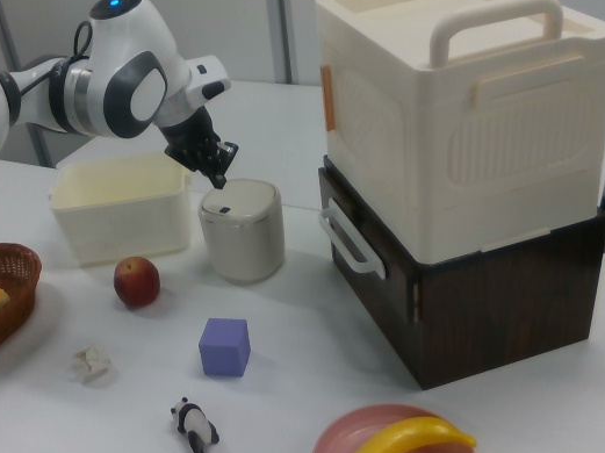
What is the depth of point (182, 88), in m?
0.95
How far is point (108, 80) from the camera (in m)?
0.84
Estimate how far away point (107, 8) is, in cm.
86.4
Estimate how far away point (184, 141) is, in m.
1.01
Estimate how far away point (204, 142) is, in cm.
103.8
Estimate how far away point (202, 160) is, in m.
1.07
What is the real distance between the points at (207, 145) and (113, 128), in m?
0.21
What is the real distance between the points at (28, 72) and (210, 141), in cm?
27.4
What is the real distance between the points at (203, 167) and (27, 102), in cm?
31.1
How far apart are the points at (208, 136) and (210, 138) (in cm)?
0.7
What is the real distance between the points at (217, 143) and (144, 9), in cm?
24.3
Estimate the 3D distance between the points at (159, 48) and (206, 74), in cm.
9.4
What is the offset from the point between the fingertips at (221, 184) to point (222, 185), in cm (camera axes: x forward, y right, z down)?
-1.3, 0.3, 0.3
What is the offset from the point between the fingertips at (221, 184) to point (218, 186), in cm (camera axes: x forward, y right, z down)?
-1.4, -0.3, 0.5
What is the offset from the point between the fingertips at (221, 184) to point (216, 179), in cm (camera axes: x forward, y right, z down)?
-2.5, -0.6, -0.5
